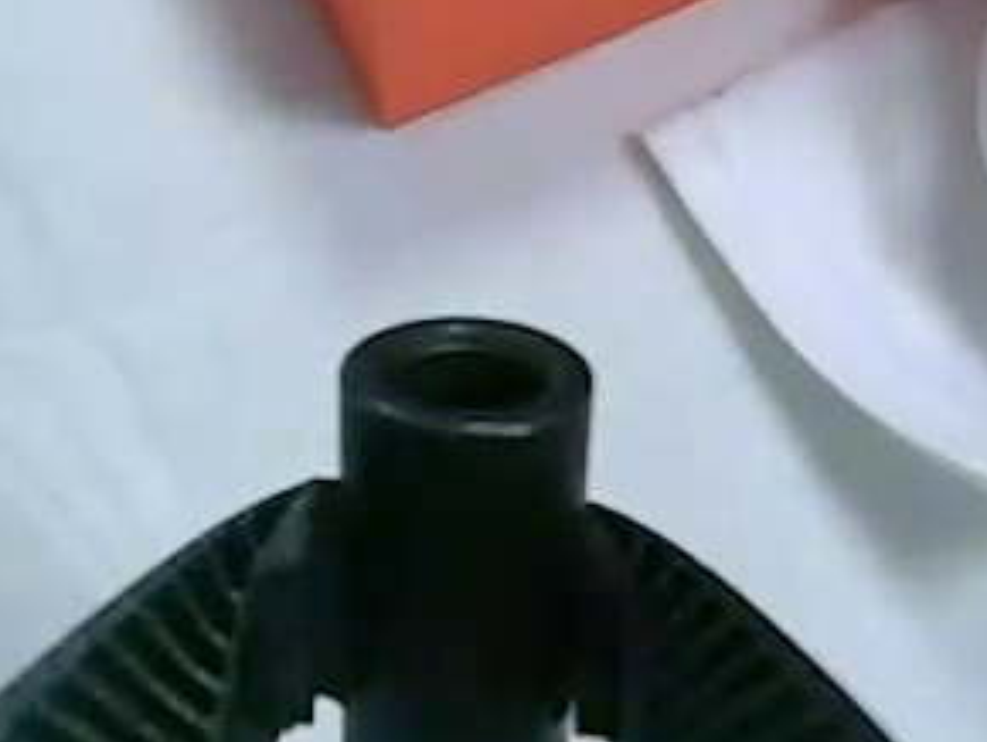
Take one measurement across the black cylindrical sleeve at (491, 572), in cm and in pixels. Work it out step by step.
Actual size ≈ 2.1 cm
Edge pixels: (343, 566), (595, 577)
Apparent size = √((595 - 343)² + (577 - 566)²) = 252 px
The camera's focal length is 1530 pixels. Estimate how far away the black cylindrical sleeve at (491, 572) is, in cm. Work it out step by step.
Distance from the camera = focal length × actual size / apparent size = 1530 × 2.1 / 252 = 12.8 cm
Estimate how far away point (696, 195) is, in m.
0.267
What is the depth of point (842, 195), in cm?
26.7
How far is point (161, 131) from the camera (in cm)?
26.8
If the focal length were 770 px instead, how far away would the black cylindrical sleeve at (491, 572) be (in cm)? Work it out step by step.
Distance from the camera = focal length × actual size / apparent size = 770 × 2.1 / 252 = 6.4 cm
